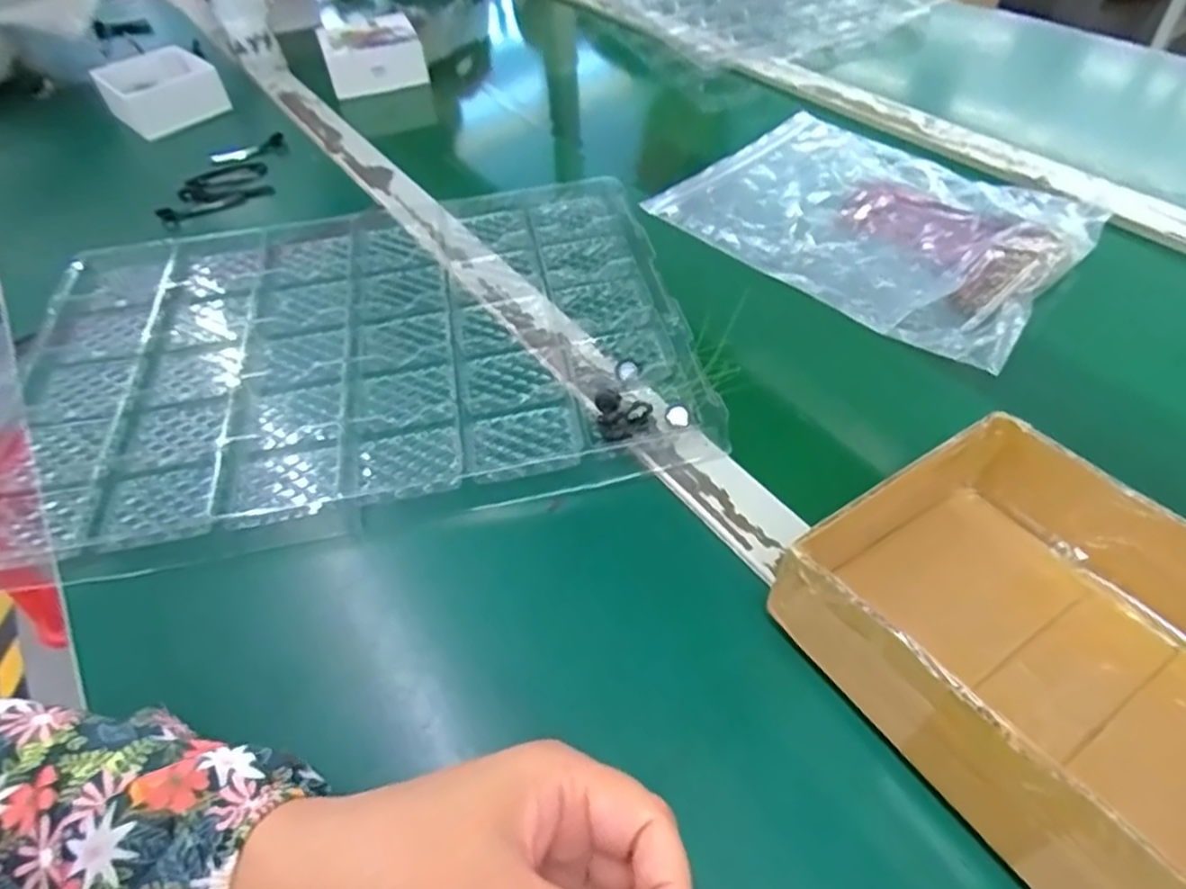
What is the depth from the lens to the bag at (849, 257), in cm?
57.4
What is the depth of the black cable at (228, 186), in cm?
66.8
